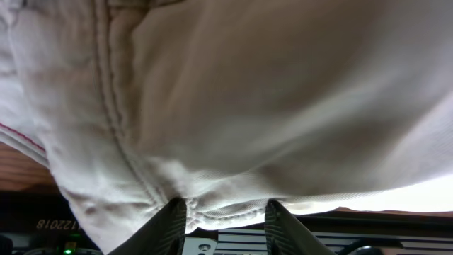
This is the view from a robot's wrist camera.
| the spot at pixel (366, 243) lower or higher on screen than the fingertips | lower |
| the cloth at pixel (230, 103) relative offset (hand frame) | right 0.00m, up 0.04m and forward 0.01m |
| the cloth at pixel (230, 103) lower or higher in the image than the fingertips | higher |
